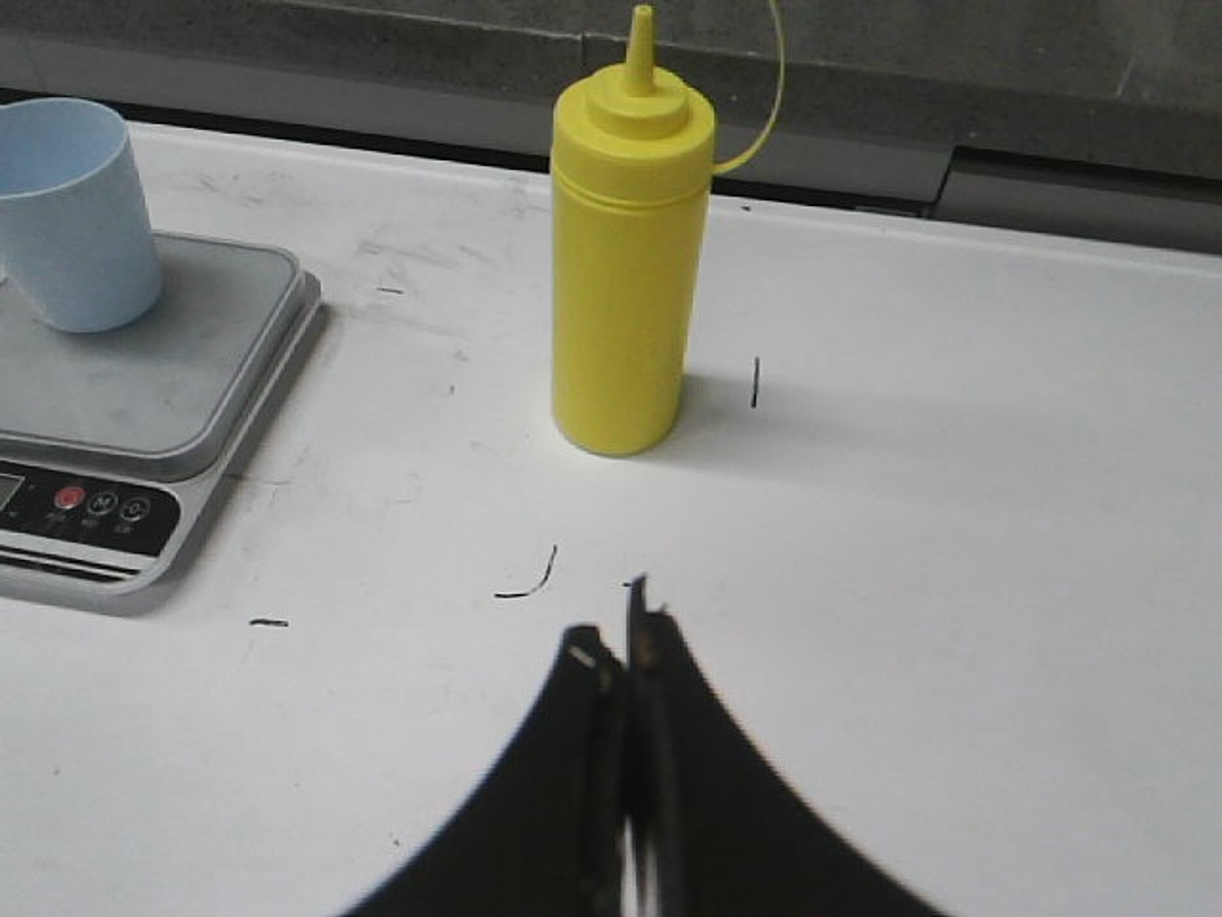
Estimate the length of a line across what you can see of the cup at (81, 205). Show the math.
Actual size ≈ 10.2 cm
Endpoints: (81, 100), (81, 333)
Apparent size = 333 − 100 = 233 px
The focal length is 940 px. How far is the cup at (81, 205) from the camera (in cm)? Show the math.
Distance = focal length × actual size / apparent size = 940 × 10.2 / 233 = 41.2 cm
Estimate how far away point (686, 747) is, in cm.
8.2
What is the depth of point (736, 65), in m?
0.54
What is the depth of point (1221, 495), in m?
0.46
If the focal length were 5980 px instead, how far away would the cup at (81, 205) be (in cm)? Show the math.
Distance = focal length × actual size / apparent size = 5980 × 10.2 / 233 = 261.8 cm
